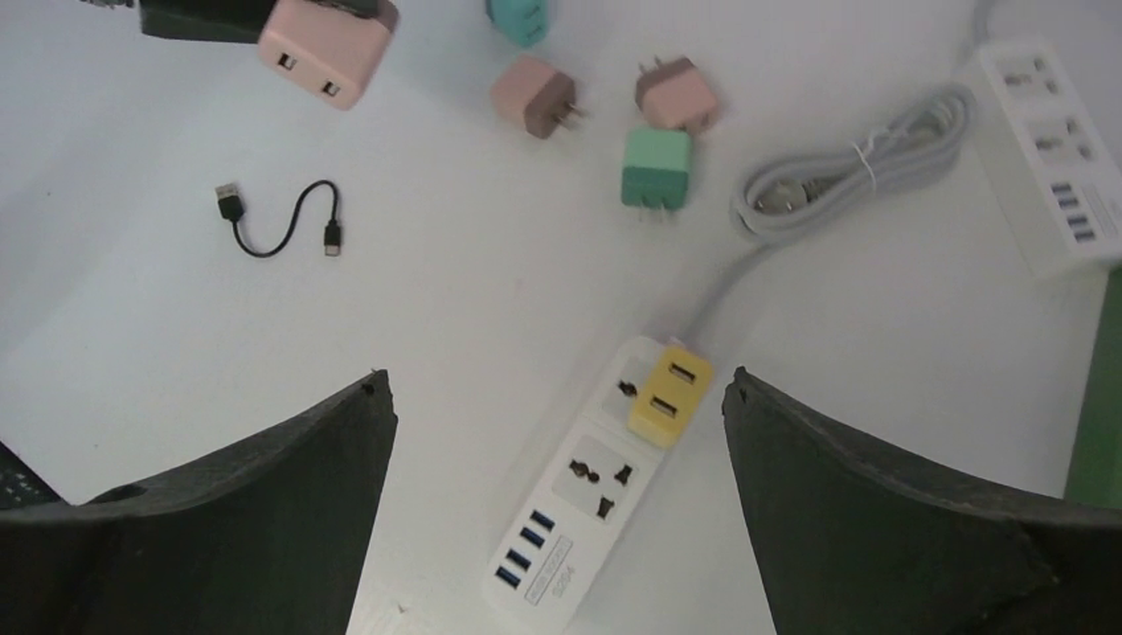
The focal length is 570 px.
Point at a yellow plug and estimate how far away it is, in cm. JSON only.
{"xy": [668, 392], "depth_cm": 25.9}
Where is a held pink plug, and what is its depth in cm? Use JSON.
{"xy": [327, 45], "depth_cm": 22.4}
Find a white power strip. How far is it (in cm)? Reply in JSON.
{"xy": [584, 508], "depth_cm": 28.6}
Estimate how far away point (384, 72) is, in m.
0.42
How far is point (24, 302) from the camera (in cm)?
37.5
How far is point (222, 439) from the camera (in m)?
0.34
